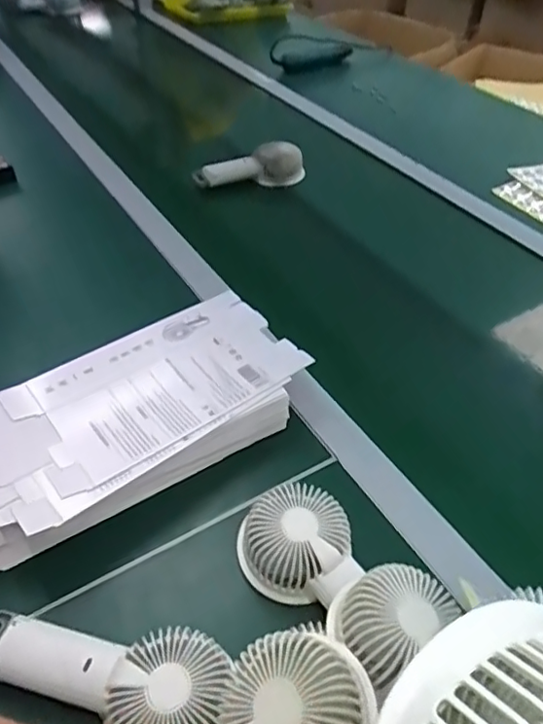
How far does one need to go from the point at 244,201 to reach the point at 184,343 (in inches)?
18.62

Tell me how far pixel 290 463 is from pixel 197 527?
10.2 cm

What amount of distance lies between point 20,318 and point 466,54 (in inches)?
54.37

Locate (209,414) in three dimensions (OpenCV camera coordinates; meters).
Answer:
(-0.054, 0.045, 0.502)

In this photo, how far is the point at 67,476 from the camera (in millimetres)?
457

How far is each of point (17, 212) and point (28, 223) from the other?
0.206 feet

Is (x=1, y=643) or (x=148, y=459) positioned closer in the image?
(x=1, y=643)

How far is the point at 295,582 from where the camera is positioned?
0.434 meters

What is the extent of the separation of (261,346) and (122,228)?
76.6cm

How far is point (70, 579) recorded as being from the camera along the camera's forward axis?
454 mm

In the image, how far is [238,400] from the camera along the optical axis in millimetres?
513

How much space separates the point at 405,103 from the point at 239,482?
124.7 cm

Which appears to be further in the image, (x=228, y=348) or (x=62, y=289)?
(x=62, y=289)

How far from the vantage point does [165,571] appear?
1.505ft

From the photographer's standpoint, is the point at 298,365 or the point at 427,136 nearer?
the point at 298,365

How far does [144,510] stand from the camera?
0.508 m

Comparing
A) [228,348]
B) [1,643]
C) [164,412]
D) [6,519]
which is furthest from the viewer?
[228,348]

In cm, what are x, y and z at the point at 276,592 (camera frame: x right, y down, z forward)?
(0.4, 17.5, 43.8)

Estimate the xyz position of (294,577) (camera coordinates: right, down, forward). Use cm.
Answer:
(1.7, 16.1, 43.0)

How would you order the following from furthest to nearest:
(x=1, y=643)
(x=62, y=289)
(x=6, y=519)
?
(x=62, y=289), (x=6, y=519), (x=1, y=643)

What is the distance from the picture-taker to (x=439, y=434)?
0.944m

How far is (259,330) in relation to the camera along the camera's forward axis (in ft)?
1.900

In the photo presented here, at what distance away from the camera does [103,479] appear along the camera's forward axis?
0.454 m
